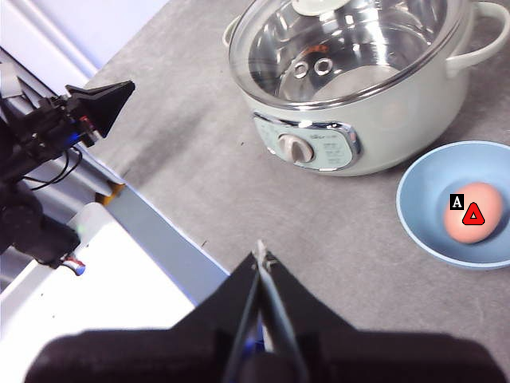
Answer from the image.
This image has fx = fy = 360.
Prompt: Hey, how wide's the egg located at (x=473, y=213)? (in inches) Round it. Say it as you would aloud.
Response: Two inches

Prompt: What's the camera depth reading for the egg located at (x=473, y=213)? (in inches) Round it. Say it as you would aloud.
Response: Thirteen inches

